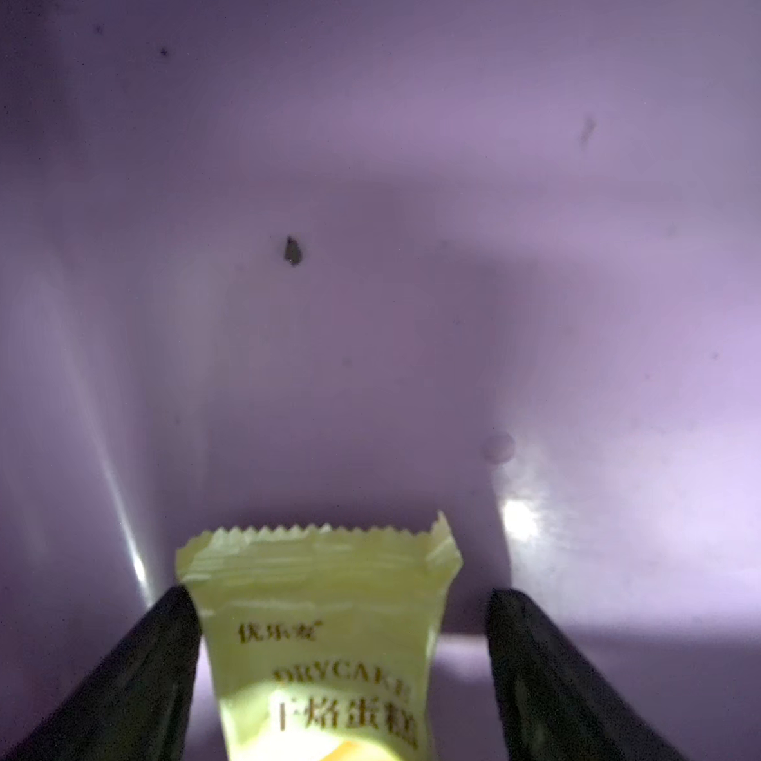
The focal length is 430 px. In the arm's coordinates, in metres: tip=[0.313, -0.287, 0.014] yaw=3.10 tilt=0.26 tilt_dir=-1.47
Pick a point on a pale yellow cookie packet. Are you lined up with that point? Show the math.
Pale yellow cookie packet: pixel (323, 638)
Where the gripper would land: (346, 618)
Offset right in the picture ≈ -0.004 m
Offset up in the picture ≈ 0.005 m (measured parallel to the ground, though from here the point appears below the landing spot)
Picture right, in the arm's axes = (cos(yaw), sin(yaw)) = (cos(3.10), sin(3.10)) = (-0.999, 0.042)
Picture up, in the arm's axes = (-sin(yaw), cos(yaw)) = (-0.042, -0.999)
Move = offset right * picture right + offset up * picture up = -0.004 * (-0.999, 0.042) + 0.005 * (-0.042, -0.999) = (0.004, -0.005) m
New position = tip + move = (0.313, -0.287) + (0.004, -0.005) = (0.317, -0.292) m
Length of the move = sqrt(0.004^2 + (-0.005)^2) = 0.006 m
Lined up (within 0.02 m)? 0.006 < 0.02, so yes
